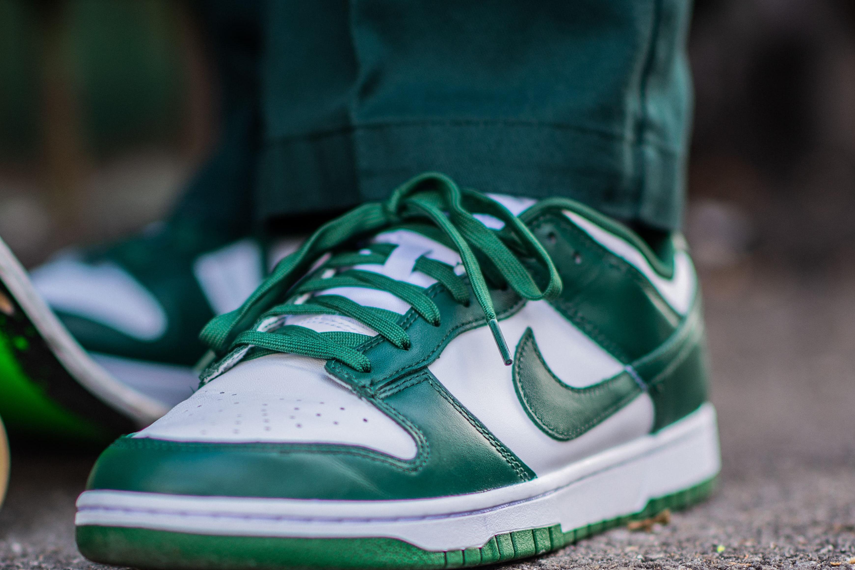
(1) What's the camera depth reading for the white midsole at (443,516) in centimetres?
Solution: The camera sees the white midsole at (443,516) at a depth of 45.1 cm.
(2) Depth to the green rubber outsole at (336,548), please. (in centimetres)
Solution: The depth of the green rubber outsole at (336,548) is 42.8 cm.
